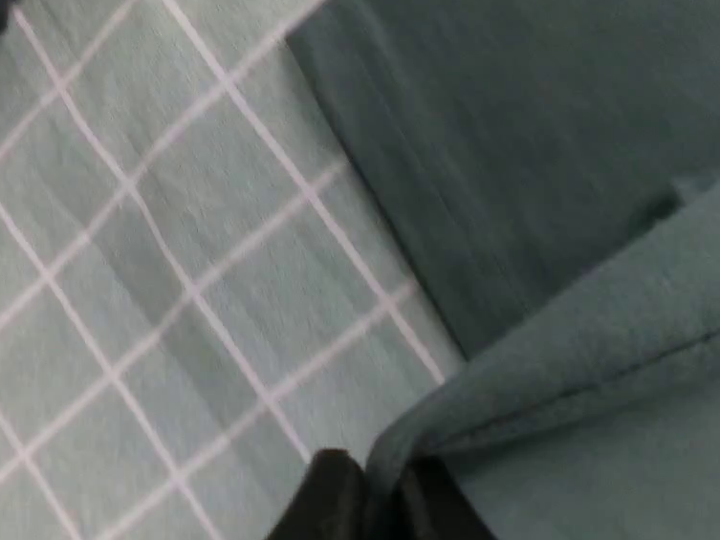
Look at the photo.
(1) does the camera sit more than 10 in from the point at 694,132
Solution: no
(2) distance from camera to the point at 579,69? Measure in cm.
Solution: 22.3 cm
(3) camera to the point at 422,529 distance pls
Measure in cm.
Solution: 9.1 cm
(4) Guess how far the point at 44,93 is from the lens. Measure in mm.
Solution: 285 mm
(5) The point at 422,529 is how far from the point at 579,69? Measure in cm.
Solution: 16.2 cm
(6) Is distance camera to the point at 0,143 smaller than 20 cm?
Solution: no
